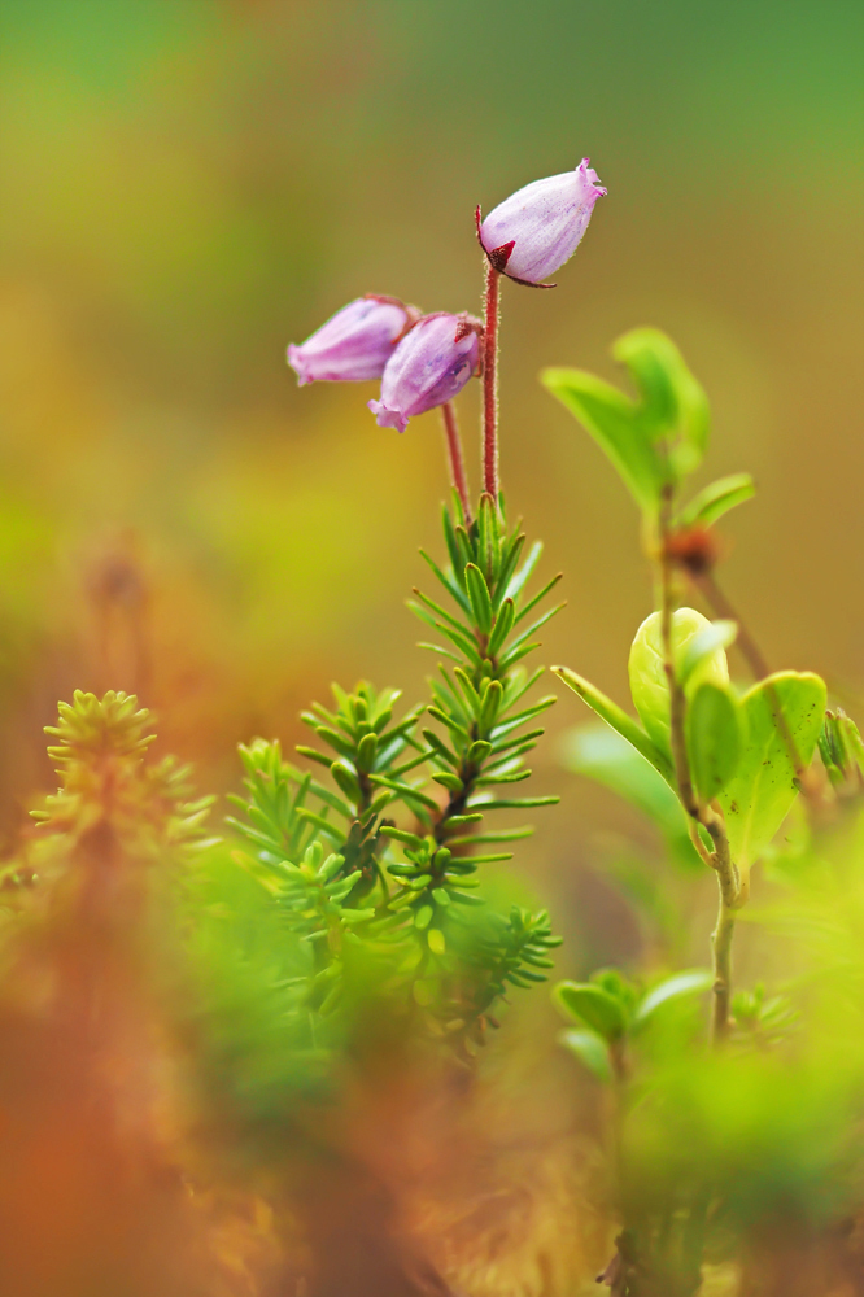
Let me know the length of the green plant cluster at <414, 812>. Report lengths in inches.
1.5in

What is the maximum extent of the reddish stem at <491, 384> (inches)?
0.7in

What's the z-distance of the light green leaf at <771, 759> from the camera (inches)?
3.0in

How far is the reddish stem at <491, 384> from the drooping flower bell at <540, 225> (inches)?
0.5in

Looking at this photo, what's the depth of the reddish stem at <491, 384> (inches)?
3.6in

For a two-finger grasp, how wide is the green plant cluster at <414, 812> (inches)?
0.8in

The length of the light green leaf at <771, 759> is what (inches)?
0.5in

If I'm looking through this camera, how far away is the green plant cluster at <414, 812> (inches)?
3.6in

